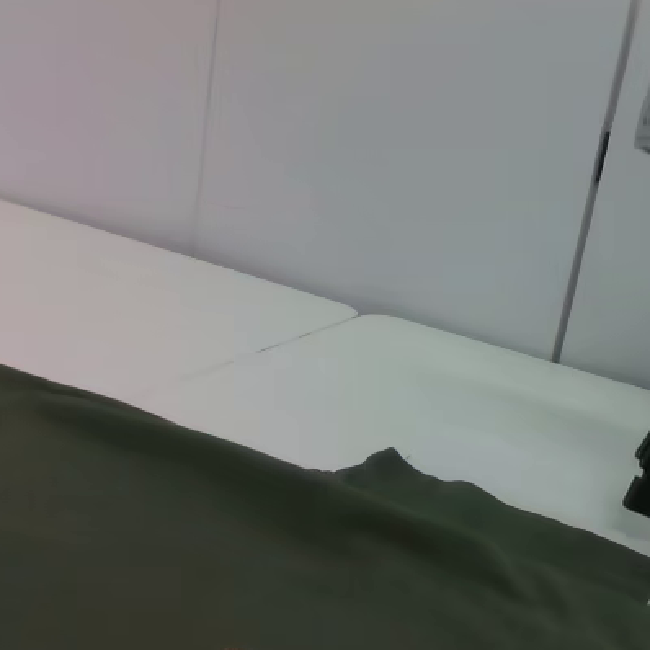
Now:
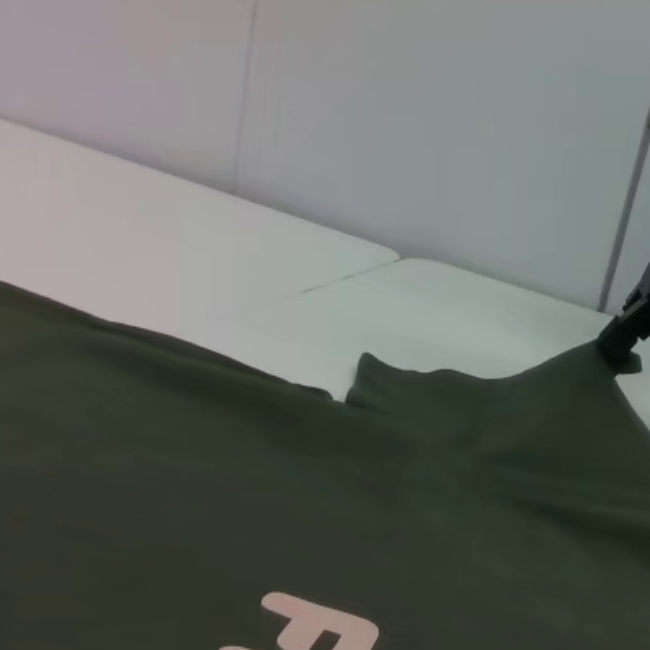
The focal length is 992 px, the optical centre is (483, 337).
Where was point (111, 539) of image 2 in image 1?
[65, 603]
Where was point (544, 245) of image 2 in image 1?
[499, 298]
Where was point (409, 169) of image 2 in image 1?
[365, 227]
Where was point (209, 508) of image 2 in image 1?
[162, 569]
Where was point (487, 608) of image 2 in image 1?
out of view
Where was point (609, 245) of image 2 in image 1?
[562, 296]
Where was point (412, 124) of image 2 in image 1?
[367, 184]
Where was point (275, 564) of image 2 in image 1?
[226, 622]
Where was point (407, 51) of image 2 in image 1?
[360, 114]
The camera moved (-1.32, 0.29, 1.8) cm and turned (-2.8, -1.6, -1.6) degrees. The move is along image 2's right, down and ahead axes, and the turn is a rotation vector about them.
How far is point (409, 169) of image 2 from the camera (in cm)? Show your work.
Same point in image 1: (365, 227)
Lens distortion: small
Without the rotation = (365, 227) rotated by (2.8, 1.6, 1.6) degrees = (396, 175)
Parallax in x = 396 - 409 = -13 px
Pixels from centre = 396 - 483 = -87 px
Depth = (focal length * move right - pixels from centre * move ahead) / parallax = (992 * (-1.32) - (-87) * 1.8) / (-13) = (-1309.44 - (-156.6)) / (-13) = -1152.84 / (-13) = 88.7 cm
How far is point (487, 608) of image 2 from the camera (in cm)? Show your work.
Same point in image 1: out of view, so can't triangulate
Depth: about 40.1 cm
